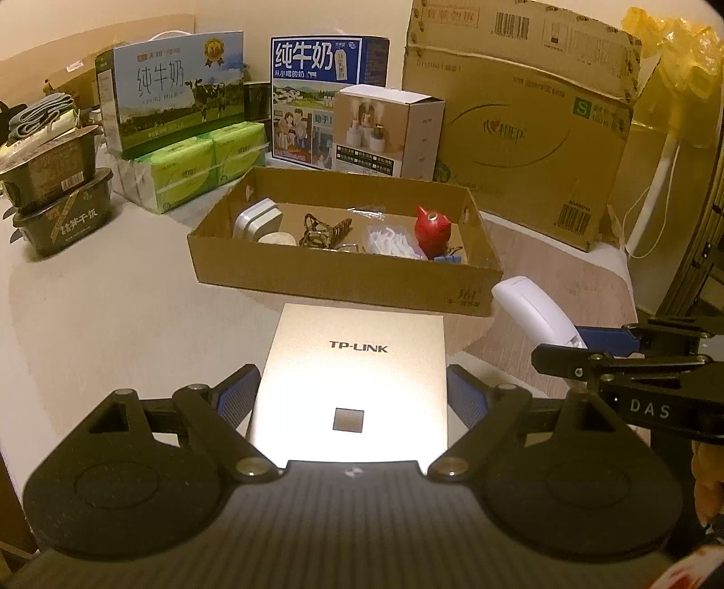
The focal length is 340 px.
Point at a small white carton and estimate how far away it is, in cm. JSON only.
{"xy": [385, 132], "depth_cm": 44.7}
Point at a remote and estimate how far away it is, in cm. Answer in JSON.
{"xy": [530, 308], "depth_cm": 19.2}
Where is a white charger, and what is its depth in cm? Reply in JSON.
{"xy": [256, 220], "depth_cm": 37.3}
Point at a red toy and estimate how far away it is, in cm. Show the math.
Pixel: (432, 229)
Endpoints: (414, 230), (450, 237)
Span in pixels = √((450 − 414)² + (237 − 230)²) = 37 px
True span ≈ 4.4 cm
Depth = focal length × true span ÷ span in pixels = 340 × 4.4 ÷ 37 = 40.4 cm
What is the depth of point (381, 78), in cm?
53.5
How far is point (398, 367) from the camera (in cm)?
14.5
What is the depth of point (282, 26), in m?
1.10
